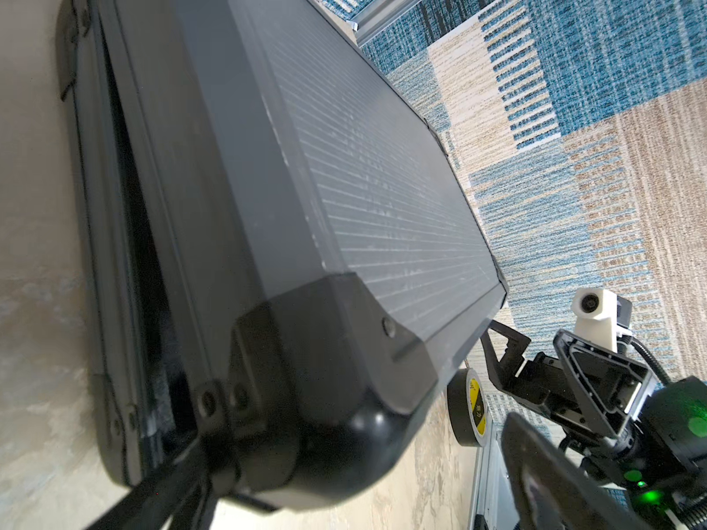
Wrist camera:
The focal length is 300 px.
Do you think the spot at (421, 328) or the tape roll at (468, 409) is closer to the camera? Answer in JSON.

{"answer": "spot at (421, 328)"}

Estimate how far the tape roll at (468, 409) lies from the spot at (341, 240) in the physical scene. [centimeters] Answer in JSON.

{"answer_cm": 43.8}

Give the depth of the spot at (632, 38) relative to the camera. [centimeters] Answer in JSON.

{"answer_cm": 36.3}

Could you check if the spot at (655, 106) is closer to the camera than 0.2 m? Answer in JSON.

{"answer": false}

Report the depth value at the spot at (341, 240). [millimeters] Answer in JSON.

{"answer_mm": 86}

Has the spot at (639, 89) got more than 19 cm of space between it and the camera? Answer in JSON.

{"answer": true}

